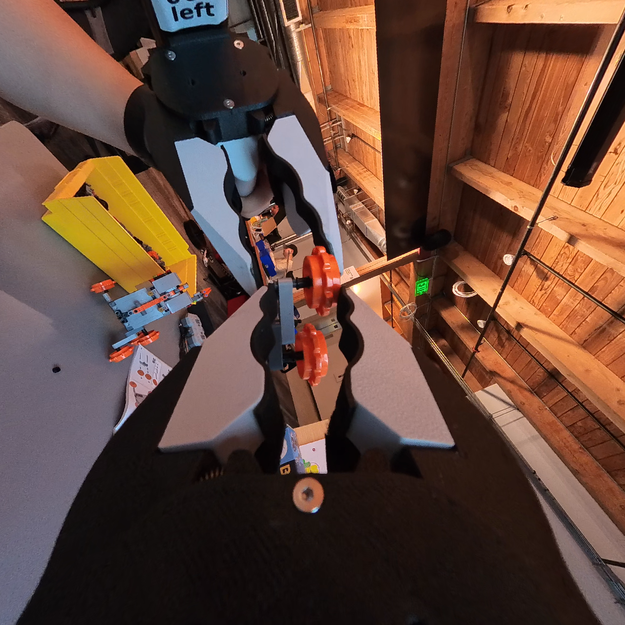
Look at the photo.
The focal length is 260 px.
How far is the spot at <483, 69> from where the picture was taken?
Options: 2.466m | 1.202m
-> 2.466m
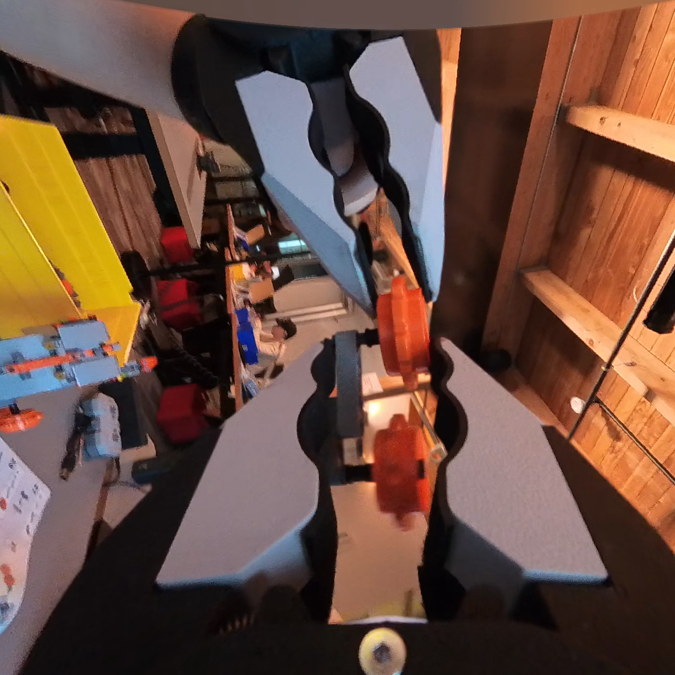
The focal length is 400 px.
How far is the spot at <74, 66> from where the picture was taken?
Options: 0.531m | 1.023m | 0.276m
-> 0.276m
